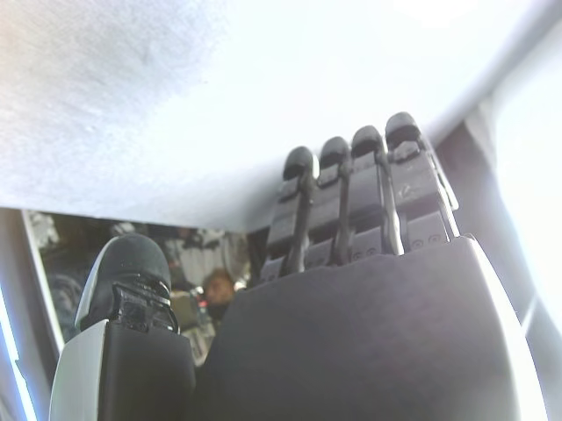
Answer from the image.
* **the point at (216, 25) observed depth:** 17.1 cm
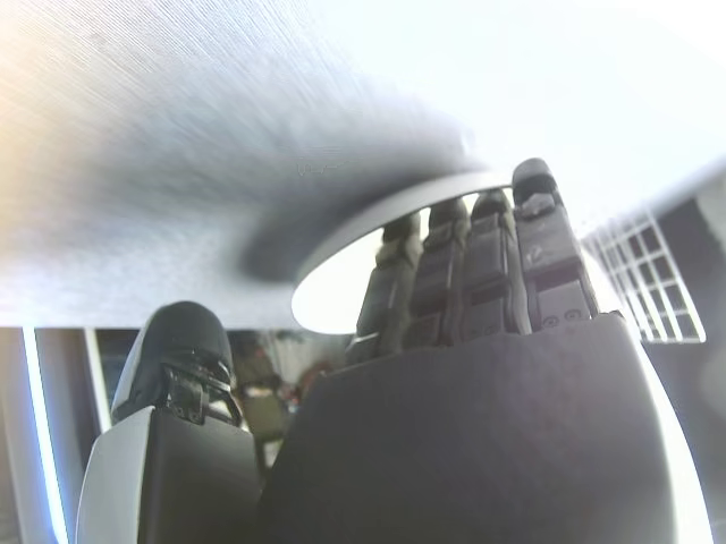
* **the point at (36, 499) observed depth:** 38.7 cm
